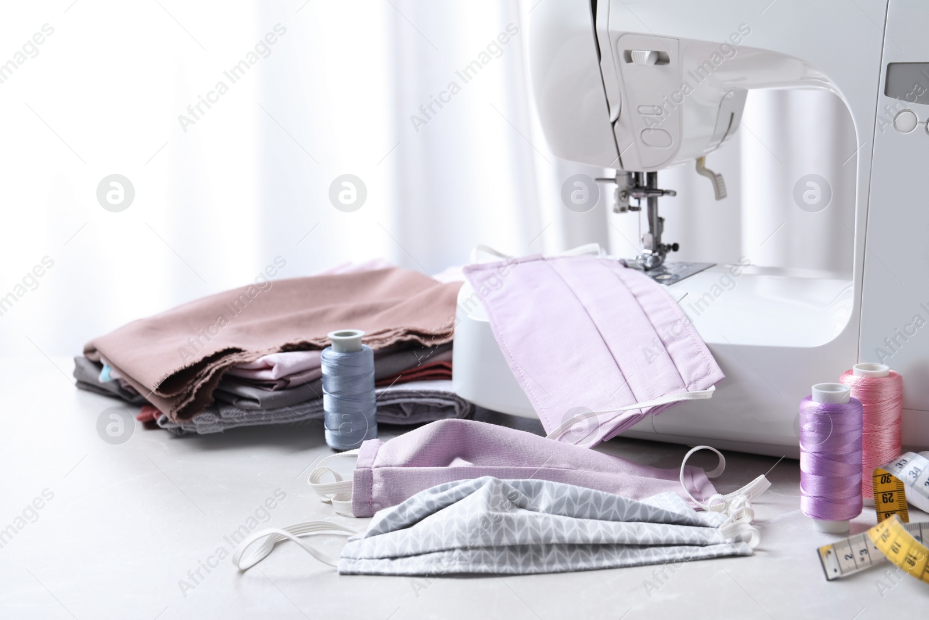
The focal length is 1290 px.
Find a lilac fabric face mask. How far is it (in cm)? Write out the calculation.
Position in the image: (499, 460)
Edges: (320, 464), (766, 483)
Apparent size = √((766 − 320)² + (483 − 464)²) = 446 px
Physical size ≈ 22.4 cm
Distance = focal length × physical size / apparent size = 1290 × 22.4 / 446 = 64.8 cm
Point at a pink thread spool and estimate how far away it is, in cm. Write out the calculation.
Position in the image: (876, 416)
Edges: (872, 504), (876, 364)
Apparent size = √((876 − 872)² + (504 − 364)²) = 140 px
Physical size ≈ 6.7 cm
Distance = focal length × physical size / apparent size = 1290 × 6.7 / 140 = 61.7 cm
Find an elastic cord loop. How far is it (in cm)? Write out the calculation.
Position in the image: (287, 536)
Edges: (232, 553), (353, 530)
Apparent size = √((353 − 232)² + (553 − 530)²) = 123 px
Physical size ≈ 5.6 cm
Distance = focal length × physical size / apparent size = 1290 × 5.6 / 123 = 58.7 cm
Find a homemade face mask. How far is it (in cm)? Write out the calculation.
Position in the image: (518, 531)
Edges: (236, 550), (752, 528)
Apparent size = √((752 − 236)² + (550 − 528)²) = 516 px
Physical size ≈ 23.2 cm
Distance = focal length × physical size / apparent size = 1290 × 23.2 / 516 = 58.0 cm
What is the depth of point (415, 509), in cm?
59.6
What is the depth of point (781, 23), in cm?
63.5
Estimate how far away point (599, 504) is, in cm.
59.5
